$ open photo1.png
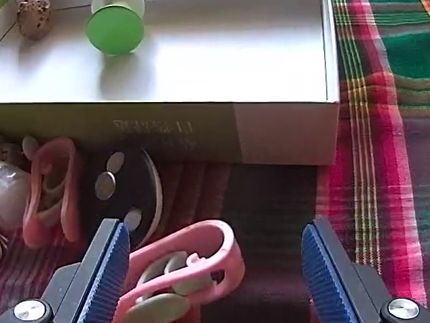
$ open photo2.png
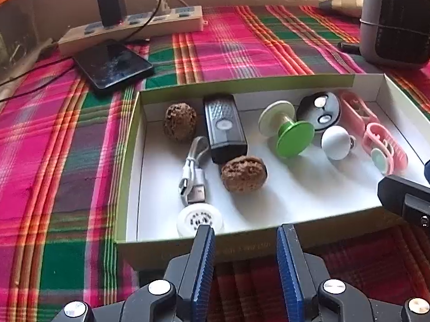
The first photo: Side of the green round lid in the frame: left.
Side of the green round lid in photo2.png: right.
